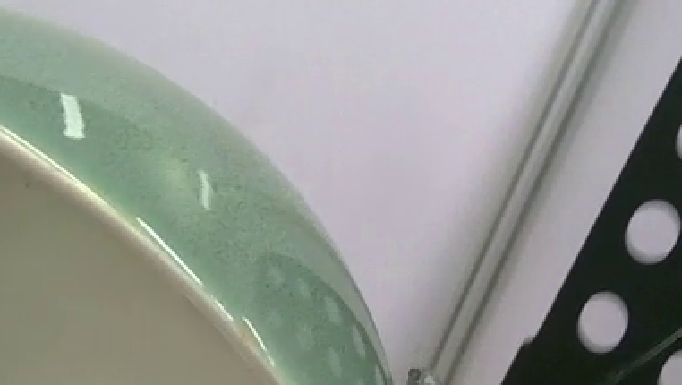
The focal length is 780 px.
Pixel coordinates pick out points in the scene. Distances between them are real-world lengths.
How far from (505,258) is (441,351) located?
0.123 metres

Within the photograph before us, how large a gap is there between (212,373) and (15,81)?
0.090m

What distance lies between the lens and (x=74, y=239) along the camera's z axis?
16.0 centimetres

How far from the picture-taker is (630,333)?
30.6cm

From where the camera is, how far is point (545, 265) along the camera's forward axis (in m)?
0.714

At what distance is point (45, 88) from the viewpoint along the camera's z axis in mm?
92

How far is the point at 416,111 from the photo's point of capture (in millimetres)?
681

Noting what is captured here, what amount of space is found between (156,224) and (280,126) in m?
0.567

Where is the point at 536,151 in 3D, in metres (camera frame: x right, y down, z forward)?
(0.184, -0.038, 0.723)

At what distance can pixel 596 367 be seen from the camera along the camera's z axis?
315 mm

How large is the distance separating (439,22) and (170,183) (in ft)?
1.945

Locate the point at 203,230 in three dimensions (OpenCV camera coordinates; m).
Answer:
(-0.015, 0.004, 0.089)

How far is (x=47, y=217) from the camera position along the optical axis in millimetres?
159

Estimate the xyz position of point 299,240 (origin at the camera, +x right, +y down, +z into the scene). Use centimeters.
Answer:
(-0.5, 0.7, 10.6)

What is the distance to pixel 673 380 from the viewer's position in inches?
11.29

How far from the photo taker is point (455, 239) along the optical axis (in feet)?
2.444

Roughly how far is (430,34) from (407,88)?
4.8 centimetres
